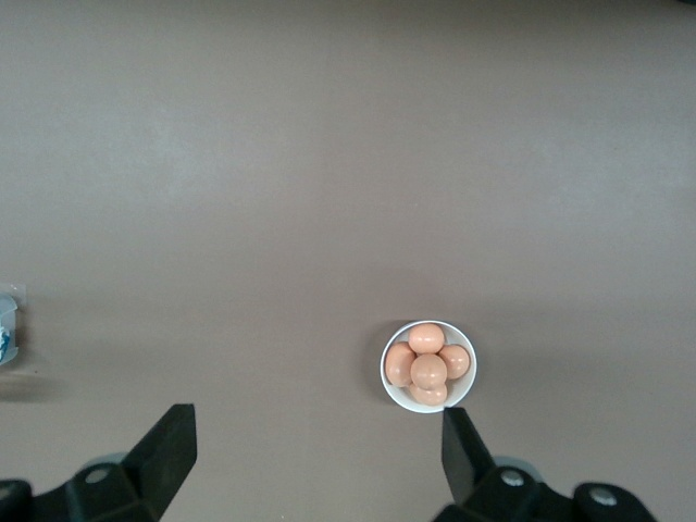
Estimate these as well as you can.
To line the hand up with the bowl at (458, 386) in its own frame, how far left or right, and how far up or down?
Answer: 14.9 cm to the right, 13.7 cm down
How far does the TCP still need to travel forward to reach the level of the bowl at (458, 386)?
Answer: ~34.9 cm
